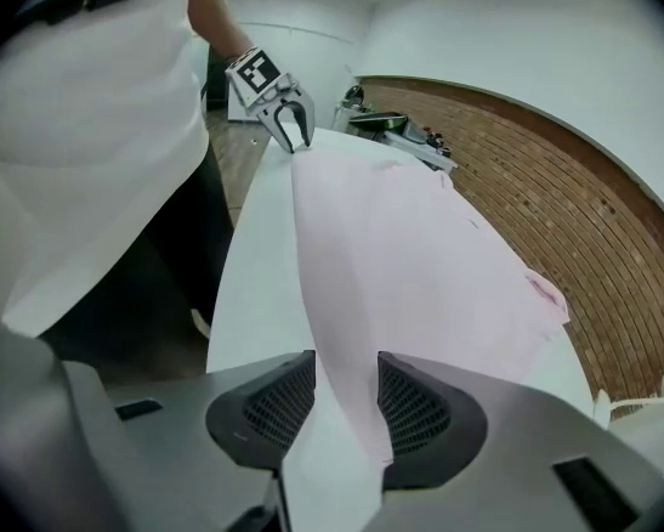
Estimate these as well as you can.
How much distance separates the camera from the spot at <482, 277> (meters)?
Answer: About 0.195 meters.
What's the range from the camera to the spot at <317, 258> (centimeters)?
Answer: About 16.5 centimeters.
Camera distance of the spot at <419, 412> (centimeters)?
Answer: About 6.3 centimeters.
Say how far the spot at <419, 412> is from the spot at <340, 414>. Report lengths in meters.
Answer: About 0.055 meters.
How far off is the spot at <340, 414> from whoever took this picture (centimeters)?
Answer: About 9.6 centimeters.
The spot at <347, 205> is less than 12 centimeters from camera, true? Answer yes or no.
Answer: No.
